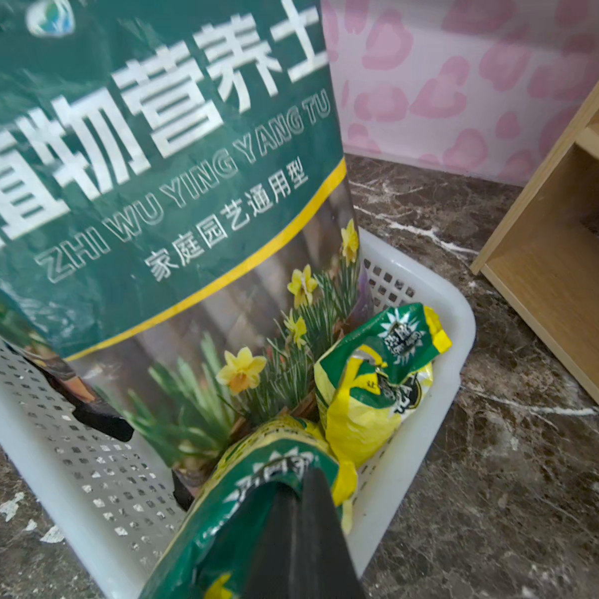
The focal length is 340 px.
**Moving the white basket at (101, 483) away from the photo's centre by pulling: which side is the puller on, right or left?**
left

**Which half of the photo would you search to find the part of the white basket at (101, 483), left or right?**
left

